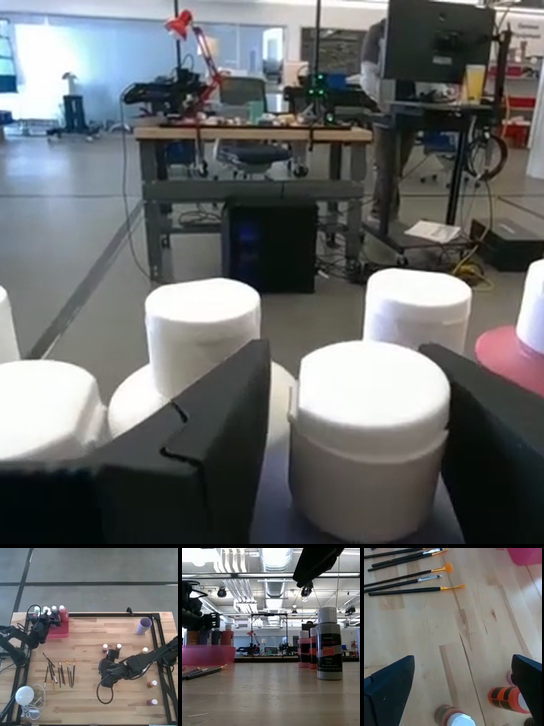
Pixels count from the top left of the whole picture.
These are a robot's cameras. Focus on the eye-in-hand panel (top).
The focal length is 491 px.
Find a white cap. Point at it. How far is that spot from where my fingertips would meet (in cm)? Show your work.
Where the fingertips would meet: pixel (345, 362), depth ~ 11.0 cm
White cap: pixel (367, 396), depth ~ 7.8 cm
Forward = object depth - fingertip depth = 7.8 - 11.0 = -3.2 cm
Right of the fingertips ~ 0.1 cm
Down from the fingertips ~ 0.0 cm
Straight-line distance = sqrt(forward**2 + right**2 + down**2) = sqrt((-3.2)**2 + 0.1**2 + 0.0**2) = 3.2 cm
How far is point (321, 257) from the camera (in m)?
2.936
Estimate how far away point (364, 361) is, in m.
0.087
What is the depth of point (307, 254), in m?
2.568
